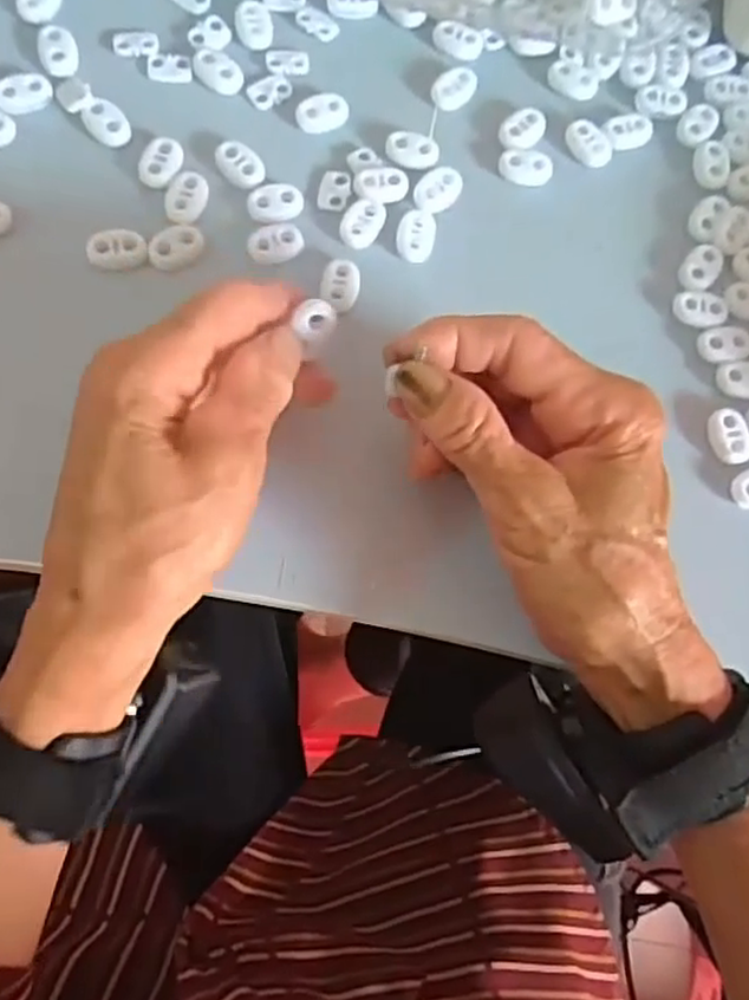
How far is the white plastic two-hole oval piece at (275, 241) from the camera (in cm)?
31.9
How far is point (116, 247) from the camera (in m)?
0.31
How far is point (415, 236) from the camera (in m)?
0.33
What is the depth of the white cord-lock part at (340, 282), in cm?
31.8
